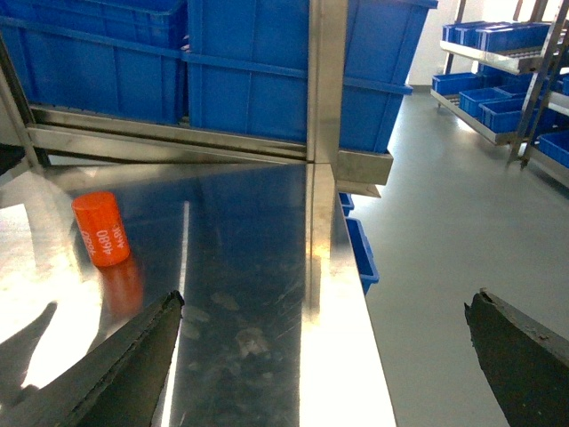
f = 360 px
[request] How much further from the camera does the point at <140, 97> appear to be than the capacitor @ <100, 229> in inches? Format: JSON
[reply] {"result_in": 15.3}
[request] Can you see whether the point at <345, 371> or the point at <211, 97> is farther from the camera? Format: JSON
[reply] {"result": "point at <211, 97>"}
[request] Can you measure the capacitor @ <100, 229> to the point at <88, 233> in inches? Format: JSON
[reply] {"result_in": 0.6}
[request] Who's farther from the camera here, the point at <57, 381> or the point at <87, 330>? Format: JSON
[reply] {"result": "point at <87, 330>"}
[request] Tell me how far it is between the point at <211, 97> and the point at <57, 381>. Use inches. Format: JSON
[reply] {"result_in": 29.8}
[request] Work out how far the point at <88, 233> is from the camera's viewpoint. Use inches. Format: JSON
[reply] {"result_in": 16.4}
[request] Depth reading at the point at <188, 332> in inches? Format: JSON
[reply] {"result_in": 14.0}
